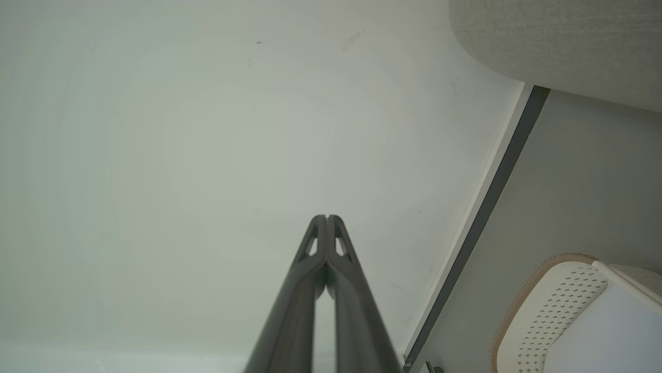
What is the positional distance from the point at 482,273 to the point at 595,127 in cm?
42.2

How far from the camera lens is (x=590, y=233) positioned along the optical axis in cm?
42.7

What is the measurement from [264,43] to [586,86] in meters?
0.46

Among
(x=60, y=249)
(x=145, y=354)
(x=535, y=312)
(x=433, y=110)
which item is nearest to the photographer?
(x=535, y=312)

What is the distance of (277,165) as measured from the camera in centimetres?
57.0

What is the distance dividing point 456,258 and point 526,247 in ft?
0.68

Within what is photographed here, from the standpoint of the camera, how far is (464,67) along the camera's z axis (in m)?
0.48

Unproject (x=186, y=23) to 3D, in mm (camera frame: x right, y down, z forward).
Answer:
(-245, -314, 423)

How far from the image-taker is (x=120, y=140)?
0.52m

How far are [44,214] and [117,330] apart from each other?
47.0 cm

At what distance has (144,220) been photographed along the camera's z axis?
2.031 feet

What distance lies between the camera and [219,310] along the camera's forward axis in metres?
0.81

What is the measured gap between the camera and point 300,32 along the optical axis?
441 millimetres

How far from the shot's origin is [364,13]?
0.43 m

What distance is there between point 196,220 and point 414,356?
943mm

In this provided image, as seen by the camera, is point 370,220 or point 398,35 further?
point 370,220

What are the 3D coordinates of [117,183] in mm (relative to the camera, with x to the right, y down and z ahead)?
(-480, -52, 562)

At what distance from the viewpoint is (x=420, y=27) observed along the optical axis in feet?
1.47

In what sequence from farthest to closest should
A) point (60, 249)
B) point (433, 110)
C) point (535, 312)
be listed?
point (60, 249) → point (433, 110) → point (535, 312)

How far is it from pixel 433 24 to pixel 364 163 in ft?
0.94

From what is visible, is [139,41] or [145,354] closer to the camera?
[139,41]

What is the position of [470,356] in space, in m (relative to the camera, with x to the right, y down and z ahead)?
(0.403, 0.427, 0.705)

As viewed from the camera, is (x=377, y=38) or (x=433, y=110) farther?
(x=433, y=110)
